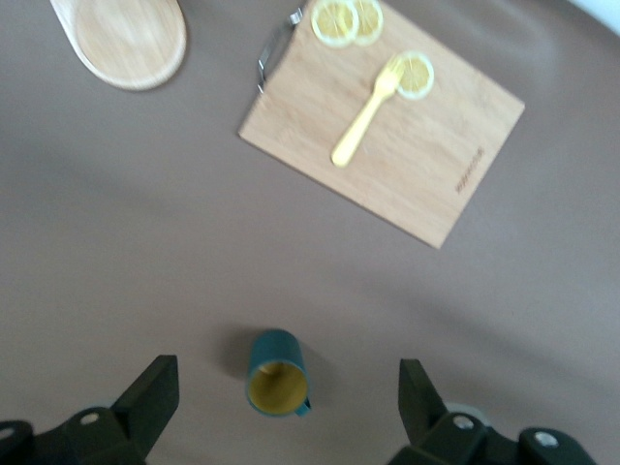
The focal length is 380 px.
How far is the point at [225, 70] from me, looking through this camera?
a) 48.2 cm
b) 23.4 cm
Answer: a
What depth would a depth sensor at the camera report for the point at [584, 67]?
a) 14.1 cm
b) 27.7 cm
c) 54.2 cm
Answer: c
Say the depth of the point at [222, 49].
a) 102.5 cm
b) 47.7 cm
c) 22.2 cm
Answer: b
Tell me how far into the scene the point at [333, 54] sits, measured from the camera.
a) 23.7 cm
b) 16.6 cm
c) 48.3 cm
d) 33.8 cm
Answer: c
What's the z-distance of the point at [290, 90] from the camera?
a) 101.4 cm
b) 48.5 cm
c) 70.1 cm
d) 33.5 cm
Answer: b
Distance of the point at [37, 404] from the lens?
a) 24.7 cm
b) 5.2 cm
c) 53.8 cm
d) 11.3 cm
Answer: c
